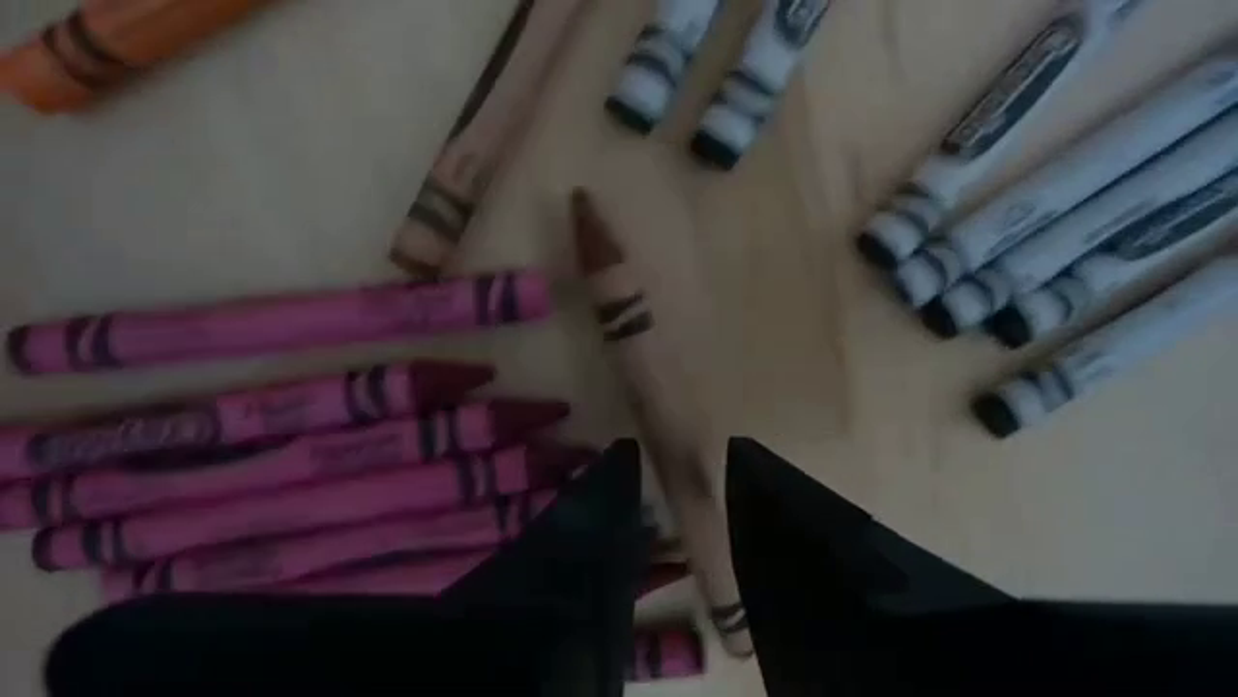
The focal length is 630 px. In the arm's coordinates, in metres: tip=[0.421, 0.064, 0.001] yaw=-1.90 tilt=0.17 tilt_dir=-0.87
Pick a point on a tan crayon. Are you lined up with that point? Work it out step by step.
Tan crayon: pixel (648, 378)
Spot straight below the gripper: (680, 445)
Offset right in the image ≈ -0.005 m
Offset up in the image ≈ 0.013 m
Image right, in the arm's axes = (cos(yaw), sin(yaw)) = (cos(-1.90), sin(-1.90)) = (-0.323, -0.946)
Image up, in the arm's axes = (-sin(yaw), cos(yaw)) = (0.946, -0.323)
Move = offset right × image right + offset up × image up = -0.005 × (-0.323, -0.946) + 0.013 × (0.946, -0.323) = (0.014, 0.001) m
Target = tip + move = (0.421, 0.064) + (0.014, 0.001) = (0.435, 0.065) m
Distance to move = √(0.014² + 0.001²) = 0.014 m
Lined up (within 0.02 m)? 0.014 < 0.02, so yes
